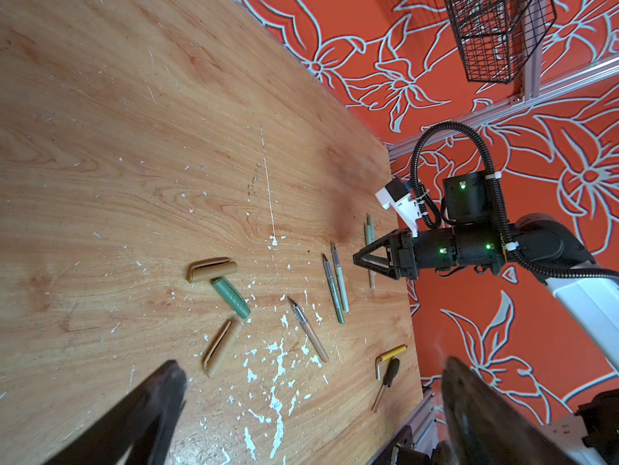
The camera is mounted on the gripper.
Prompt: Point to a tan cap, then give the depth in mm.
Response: (x=212, y=270), 291 millimetres

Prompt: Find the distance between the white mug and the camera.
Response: White mug not visible

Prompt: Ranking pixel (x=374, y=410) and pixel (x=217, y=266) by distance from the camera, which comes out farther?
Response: Pixel (x=374, y=410)

